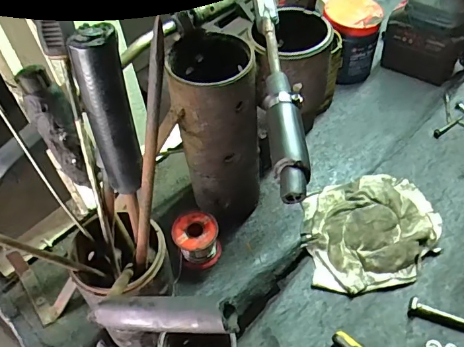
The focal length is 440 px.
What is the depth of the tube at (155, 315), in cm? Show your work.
Endpoints: (90, 315), (237, 315)
Actual size ≈ 7.6 cm
Size in pixels = 237 - 90 = 147 px
Depth = focal length · actual size / size in pixels = 440 · 7.6 / 147 = 22.7 cm
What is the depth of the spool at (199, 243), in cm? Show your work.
Endpoints: (196, 210), (196, 268)
Actual size ≈ 7.1 cm
Size in pixels = 268 - 210 = 58 px
Depth = focal length · actual size / size in pixels = 440 · 7.1 / 58 = 53.9 cm
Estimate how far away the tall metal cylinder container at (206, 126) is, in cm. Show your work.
Endpoints: (215, 31), (221, 225)
Actual size ≈ 22.9 cm
Size in pixels = √((221 - 215)² + (225 - 31)²) = 194 px
Depth = focal length · actual size / size in pixels = 440 · 22.9 / 194 = 51.9 cm
